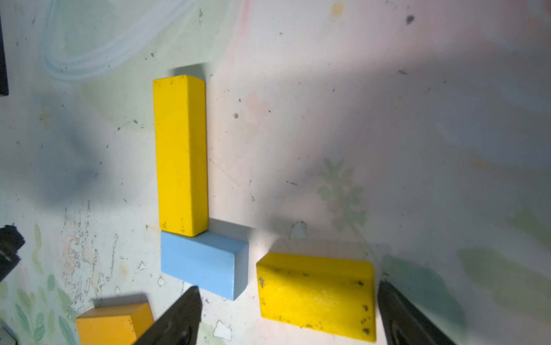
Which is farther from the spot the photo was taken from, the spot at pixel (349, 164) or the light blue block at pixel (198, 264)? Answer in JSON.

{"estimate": "light blue block at pixel (198, 264)"}

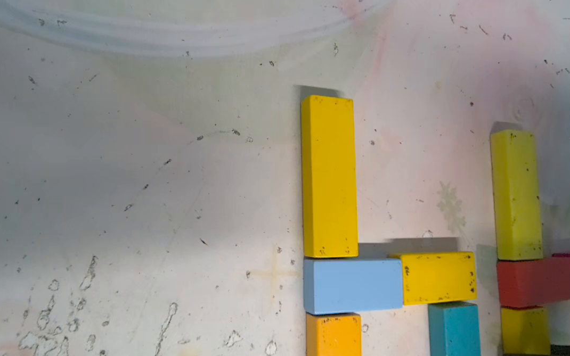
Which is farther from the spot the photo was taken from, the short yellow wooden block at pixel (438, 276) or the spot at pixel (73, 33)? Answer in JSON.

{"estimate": "short yellow wooden block at pixel (438, 276)"}

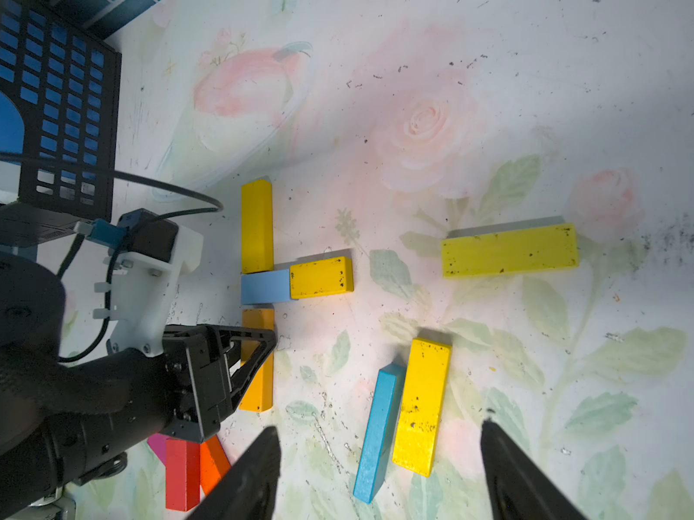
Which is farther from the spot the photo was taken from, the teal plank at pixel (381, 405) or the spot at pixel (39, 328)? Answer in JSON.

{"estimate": "teal plank at pixel (381, 405)"}

